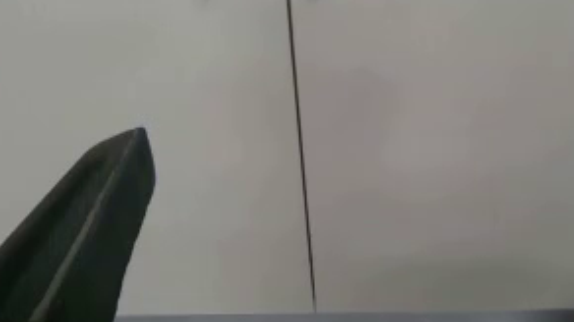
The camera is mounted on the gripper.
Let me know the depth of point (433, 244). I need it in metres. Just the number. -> 0.620
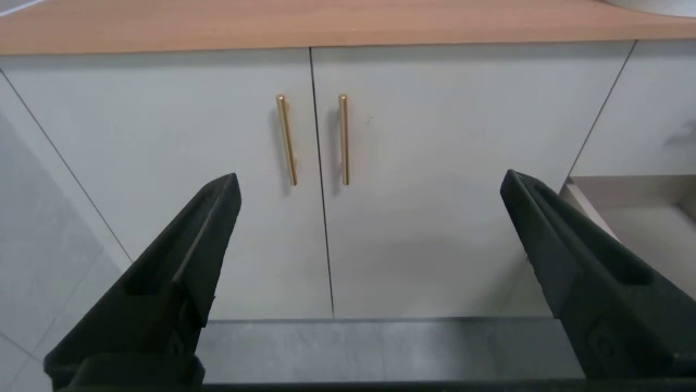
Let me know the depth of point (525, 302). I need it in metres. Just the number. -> 0.784
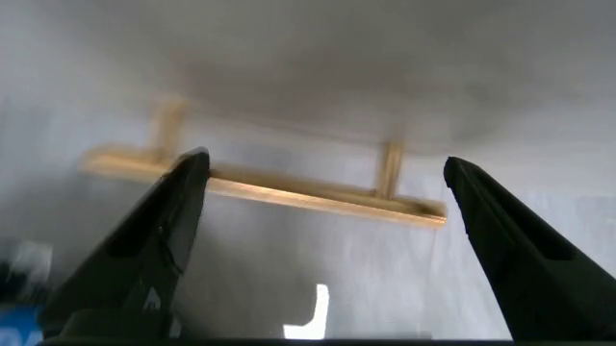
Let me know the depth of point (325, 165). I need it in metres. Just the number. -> 0.535
